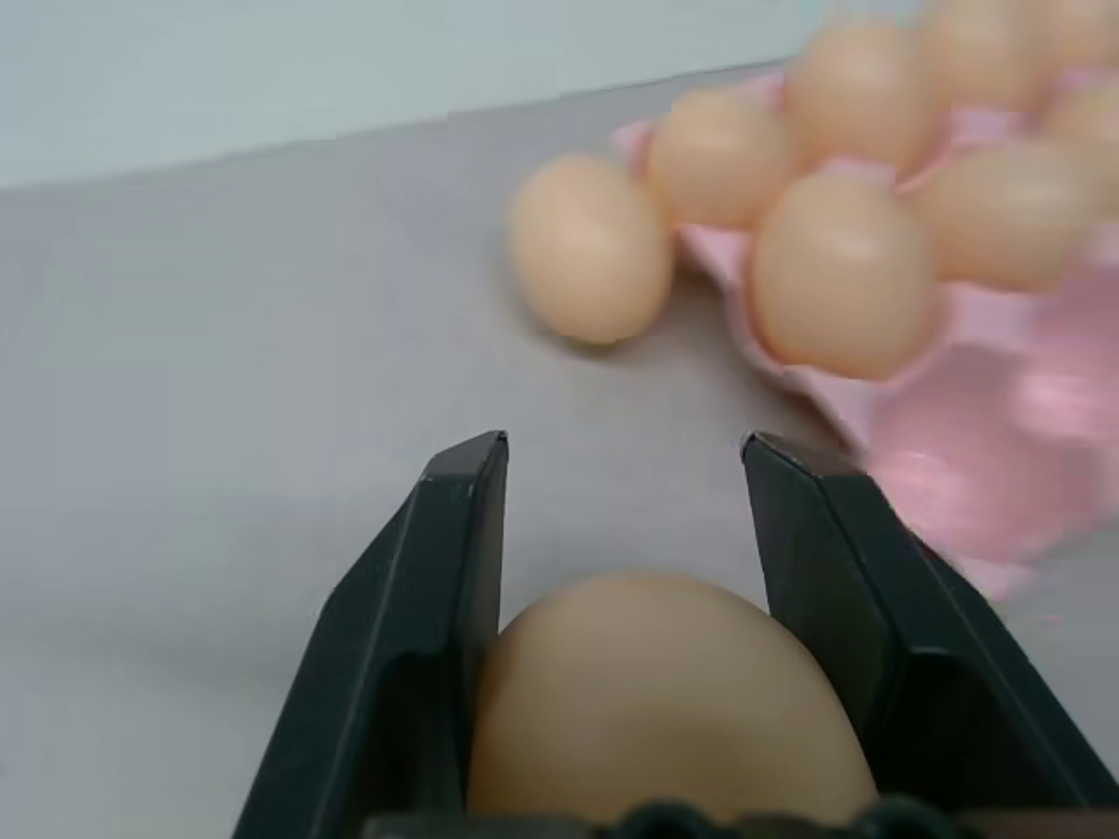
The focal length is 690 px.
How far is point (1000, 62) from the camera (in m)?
0.188
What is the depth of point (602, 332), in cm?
17.2
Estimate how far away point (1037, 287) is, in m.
0.157
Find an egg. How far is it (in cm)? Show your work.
Position in the image: (639, 689)
Edges: (479, 700), (835, 697)
Size in pixels = sqrt((835 - 479)**2 + (700 - 697)**2) = 356 px
Actual size ~ 3.6 cm
Depth = focal length * actual size / size in pixels = 690 * 3.6 / 356 = 7.0 cm
